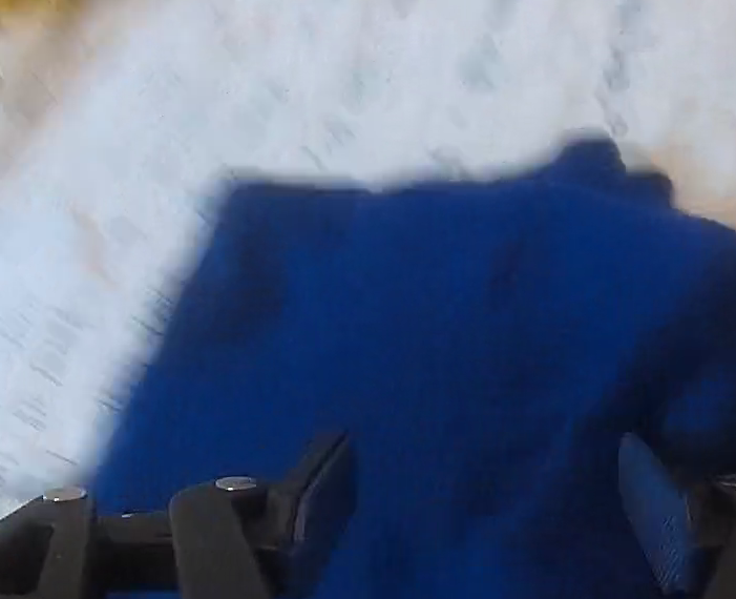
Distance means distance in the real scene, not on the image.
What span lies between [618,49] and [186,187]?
21.3 centimetres

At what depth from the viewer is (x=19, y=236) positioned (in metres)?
0.462

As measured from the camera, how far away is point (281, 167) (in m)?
0.338

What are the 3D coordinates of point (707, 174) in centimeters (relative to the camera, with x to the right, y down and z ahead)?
(9.8, -3.6, 21.1)

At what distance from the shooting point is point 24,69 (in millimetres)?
634

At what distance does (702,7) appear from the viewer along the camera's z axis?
253 millimetres

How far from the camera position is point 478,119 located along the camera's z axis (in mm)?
285

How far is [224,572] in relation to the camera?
0.078 meters

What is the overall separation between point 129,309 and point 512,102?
0.616ft

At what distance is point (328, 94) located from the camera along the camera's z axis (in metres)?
0.353

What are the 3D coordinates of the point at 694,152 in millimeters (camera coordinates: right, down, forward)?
(98, -44, 219)

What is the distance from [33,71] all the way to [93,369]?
0.411 meters

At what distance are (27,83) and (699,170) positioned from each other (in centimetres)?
58.4

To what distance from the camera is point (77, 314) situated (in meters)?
0.365

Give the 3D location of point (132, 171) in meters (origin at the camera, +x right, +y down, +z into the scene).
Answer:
(-0.132, -0.069, 0.419)

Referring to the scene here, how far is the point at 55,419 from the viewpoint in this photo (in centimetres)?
32.4
